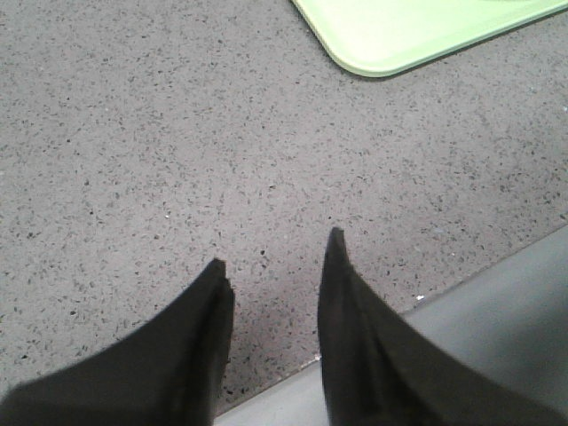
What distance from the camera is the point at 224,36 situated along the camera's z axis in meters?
0.313

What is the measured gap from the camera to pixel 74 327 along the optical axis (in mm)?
221

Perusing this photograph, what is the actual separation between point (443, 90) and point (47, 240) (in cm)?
26.6

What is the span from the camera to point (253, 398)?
0.684 feet

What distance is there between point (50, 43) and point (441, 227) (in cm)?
28.4

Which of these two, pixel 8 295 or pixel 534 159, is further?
pixel 534 159

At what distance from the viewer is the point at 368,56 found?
309 mm

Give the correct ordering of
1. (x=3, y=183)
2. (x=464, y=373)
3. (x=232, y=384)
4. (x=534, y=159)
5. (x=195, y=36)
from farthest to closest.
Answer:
(x=195, y=36) → (x=534, y=159) → (x=3, y=183) → (x=232, y=384) → (x=464, y=373)

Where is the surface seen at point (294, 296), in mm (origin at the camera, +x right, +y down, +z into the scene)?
(5, 56, 234)

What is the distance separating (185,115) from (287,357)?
0.160m

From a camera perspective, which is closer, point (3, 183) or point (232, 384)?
point (232, 384)

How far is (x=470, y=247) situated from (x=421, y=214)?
3.3 cm

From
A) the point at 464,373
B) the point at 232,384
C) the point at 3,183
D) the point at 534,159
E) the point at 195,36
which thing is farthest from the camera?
the point at 195,36

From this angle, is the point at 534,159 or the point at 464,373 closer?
the point at 464,373

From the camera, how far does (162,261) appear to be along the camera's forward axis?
238mm

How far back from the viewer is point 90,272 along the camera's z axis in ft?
0.767

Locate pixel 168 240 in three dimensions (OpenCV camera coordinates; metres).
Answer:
(-0.065, 0.026, 0.244)

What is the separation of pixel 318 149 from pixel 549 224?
0.145 metres

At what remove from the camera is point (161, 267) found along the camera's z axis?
23.7 centimetres

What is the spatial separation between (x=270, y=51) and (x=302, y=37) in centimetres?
2.7

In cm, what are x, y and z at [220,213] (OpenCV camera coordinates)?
(-3.7, 1.2, 25.3)

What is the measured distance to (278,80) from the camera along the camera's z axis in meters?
0.298

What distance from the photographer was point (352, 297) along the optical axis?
0.099 meters
